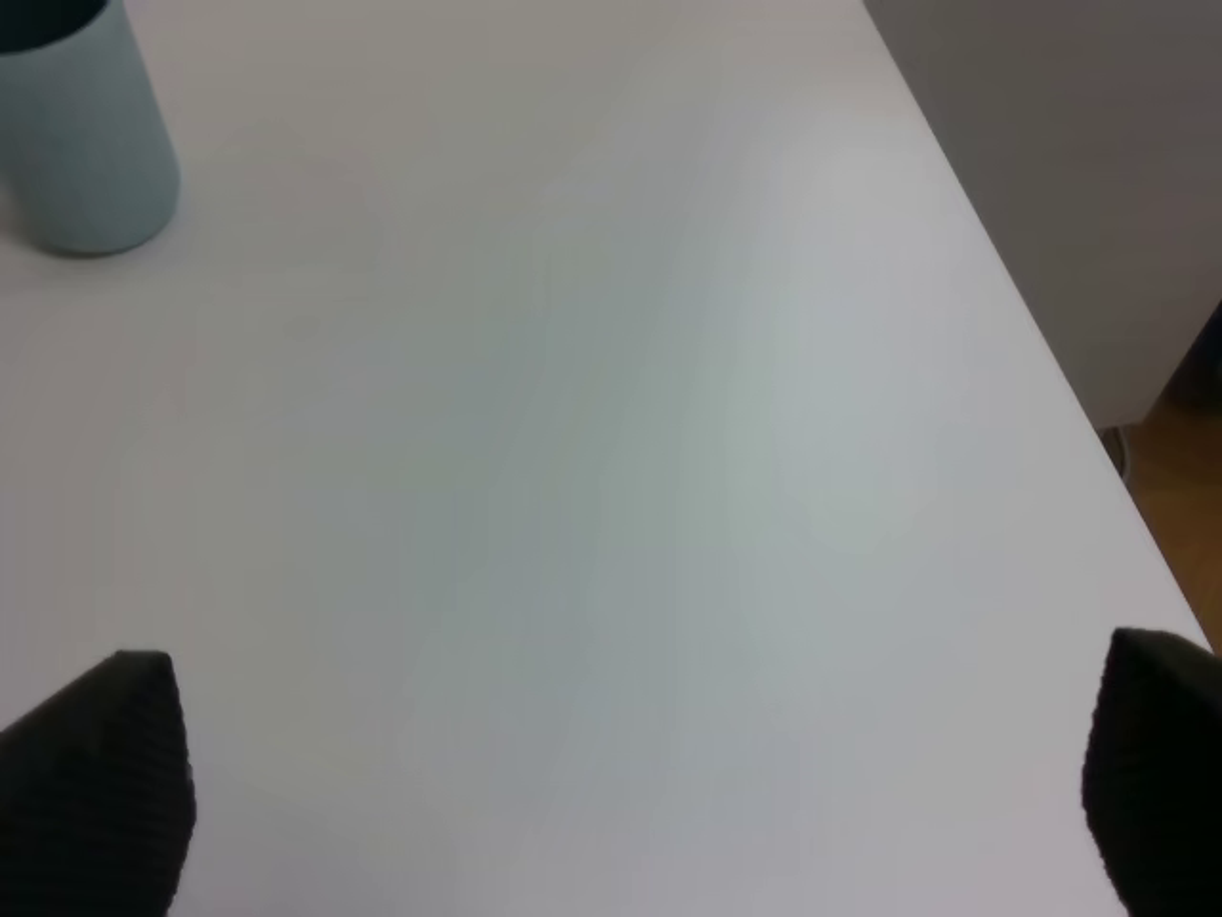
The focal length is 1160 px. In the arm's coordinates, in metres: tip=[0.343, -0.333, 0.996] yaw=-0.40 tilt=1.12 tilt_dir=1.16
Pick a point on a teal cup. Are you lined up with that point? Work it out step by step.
Teal cup: pixel (77, 134)
Where the gripper would land if lowered vertically: below the image
Gap right in the image ~ -0.180 m
Gap up in the image ~ 0.308 m
Image right, in the arm's axes = (cos(yaw), sin(yaw)) = (cos(-0.40), sin(-0.40)) = (0.921, -0.389)
Image up, in the arm's axes = (-sin(yaw), cos(yaw)) = (0.389, 0.921)
Move = gap right * image right + gap up * image up = -0.180 * (0.921, -0.389) + 0.308 * (0.389, 0.921) = (-0.046, 0.354) m
Goal = tip + move = (0.343, -0.333) + (-0.046, 0.354) = (0.297, 0.021) m
Length of the move = sqrt((-0.046)**2 + 0.354**2) = 0.357 m
Lined up (within 0.02 m)? 0.357 >= 0.02, so no
